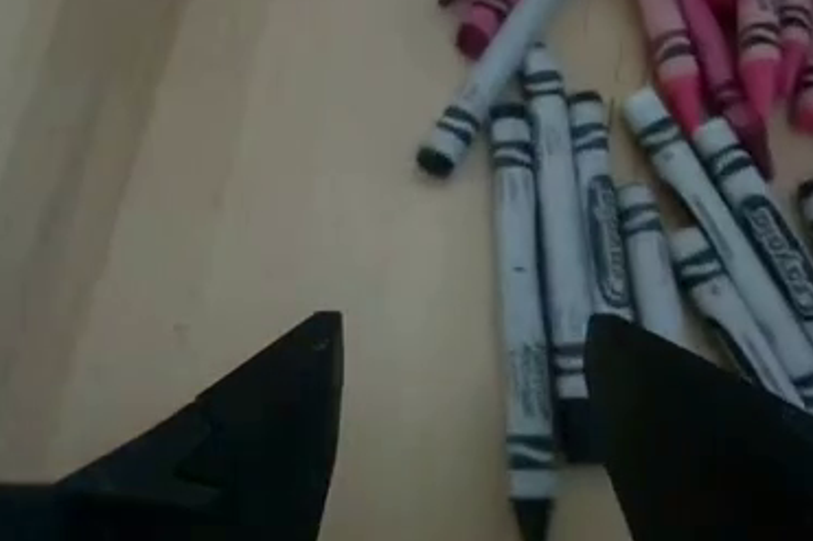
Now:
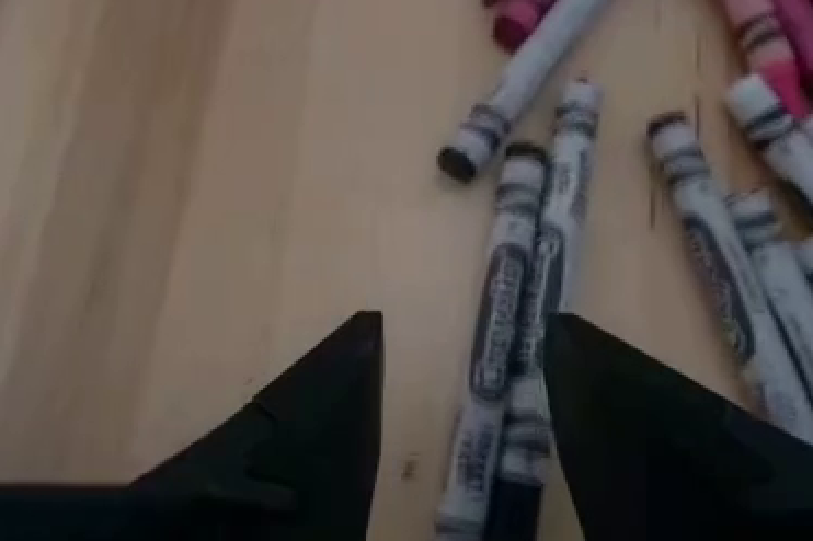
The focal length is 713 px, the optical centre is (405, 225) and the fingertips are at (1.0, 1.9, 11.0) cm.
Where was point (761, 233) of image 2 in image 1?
[637, 222]
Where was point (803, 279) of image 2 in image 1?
[668, 264]
